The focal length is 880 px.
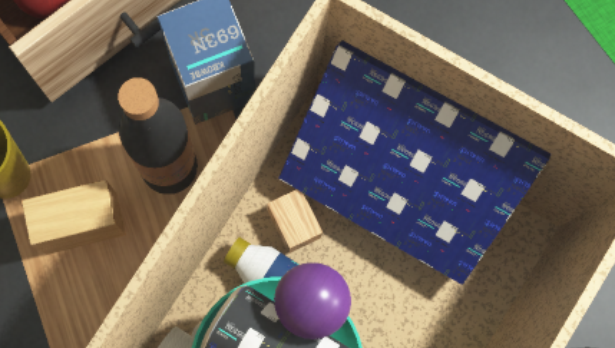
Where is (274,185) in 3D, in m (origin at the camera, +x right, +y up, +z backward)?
(-0.034, -0.012, -0.913)

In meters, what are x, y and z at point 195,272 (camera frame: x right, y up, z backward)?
(-0.113, -0.100, -0.888)

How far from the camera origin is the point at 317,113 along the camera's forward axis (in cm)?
82.5

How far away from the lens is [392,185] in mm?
828

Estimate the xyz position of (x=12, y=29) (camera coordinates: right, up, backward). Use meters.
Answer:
(-0.313, 0.154, -0.921)

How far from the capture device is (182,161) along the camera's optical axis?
820 mm

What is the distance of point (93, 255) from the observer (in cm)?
89.0

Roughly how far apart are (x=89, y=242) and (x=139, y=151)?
0.17 metres

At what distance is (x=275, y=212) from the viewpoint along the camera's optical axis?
869 millimetres

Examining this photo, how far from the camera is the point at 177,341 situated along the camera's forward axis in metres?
0.81

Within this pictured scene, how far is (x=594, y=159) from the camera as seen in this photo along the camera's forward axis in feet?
2.40

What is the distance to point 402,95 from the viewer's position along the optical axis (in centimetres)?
78.4

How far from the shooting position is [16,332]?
0.87m
